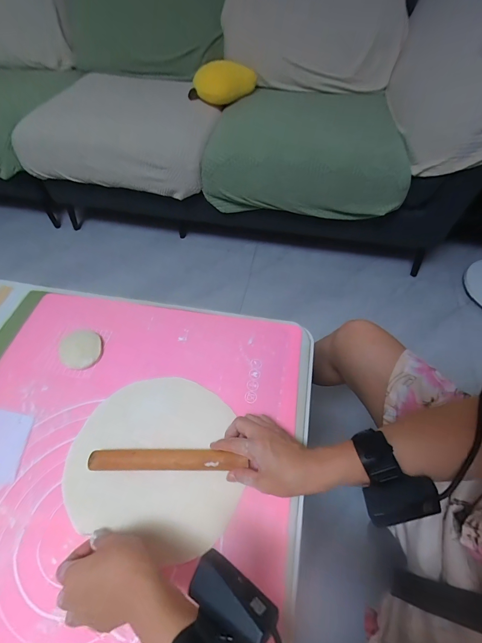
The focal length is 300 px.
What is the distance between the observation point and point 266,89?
4.205 feet

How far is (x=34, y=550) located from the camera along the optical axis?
14.44 inches

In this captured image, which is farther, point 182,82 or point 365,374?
point 182,82

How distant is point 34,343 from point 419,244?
1.298 m

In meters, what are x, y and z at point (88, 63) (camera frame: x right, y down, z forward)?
(-0.568, -0.960, 1.115)

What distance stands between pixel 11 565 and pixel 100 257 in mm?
1183

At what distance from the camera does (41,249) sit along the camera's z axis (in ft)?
4.322

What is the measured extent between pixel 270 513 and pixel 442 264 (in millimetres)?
1308

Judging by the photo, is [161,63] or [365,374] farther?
[161,63]

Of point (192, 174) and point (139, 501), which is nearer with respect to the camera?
point (139, 501)

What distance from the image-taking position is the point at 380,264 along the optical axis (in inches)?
50.80

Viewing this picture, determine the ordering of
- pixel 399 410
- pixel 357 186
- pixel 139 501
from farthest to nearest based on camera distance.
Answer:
pixel 357 186, pixel 399 410, pixel 139 501

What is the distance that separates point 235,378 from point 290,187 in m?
0.726

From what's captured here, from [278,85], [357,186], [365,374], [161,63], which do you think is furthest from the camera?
[278,85]

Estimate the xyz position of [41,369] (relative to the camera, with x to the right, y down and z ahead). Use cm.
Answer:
(-33.3, 8.1, 49.7)

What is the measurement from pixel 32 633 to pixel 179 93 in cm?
139.8

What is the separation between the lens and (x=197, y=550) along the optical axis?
1.205 feet

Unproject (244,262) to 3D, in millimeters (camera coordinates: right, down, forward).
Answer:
(16, -248, 1270)

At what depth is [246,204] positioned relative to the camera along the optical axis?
1.050 metres

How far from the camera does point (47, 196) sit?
1235 millimetres

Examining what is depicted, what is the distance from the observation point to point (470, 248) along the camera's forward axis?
4.363 feet

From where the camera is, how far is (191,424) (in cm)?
45.2

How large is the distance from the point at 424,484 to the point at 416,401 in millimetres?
174
